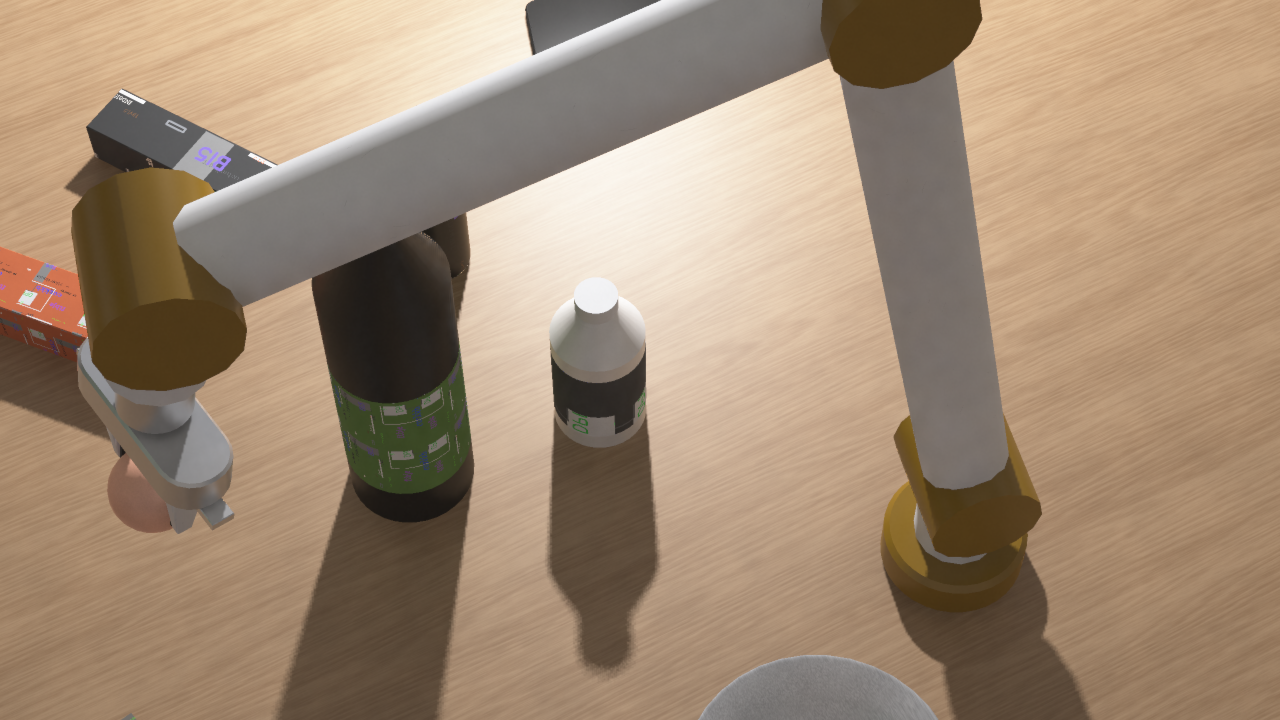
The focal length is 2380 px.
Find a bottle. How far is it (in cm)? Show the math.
Pixel: (398, 378)
Edges: (333, 394), (462, 368)
Apparent span = √((462 − 333)² + (394 − 368)²) = 132 px
Physical span ≈ 8.6 cm
Depth = focal length × physical span / apparent span = 2380 × 8.6 / 132 = 155.1 cm
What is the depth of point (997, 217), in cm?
181.9
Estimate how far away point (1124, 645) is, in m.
1.616
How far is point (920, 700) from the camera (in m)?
1.570
